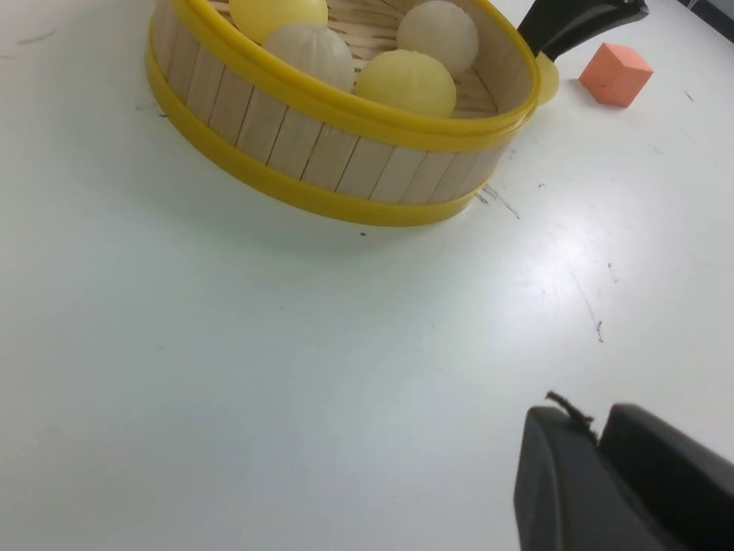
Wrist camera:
Operator: Quick check: width of the matte orange cube at (618, 71)?
Robot: 4.7 centimeters or so.
Operator: I'd like the distance from the camera to the matte orange cube at (618, 71).
Robot: That's 55.6 centimeters.
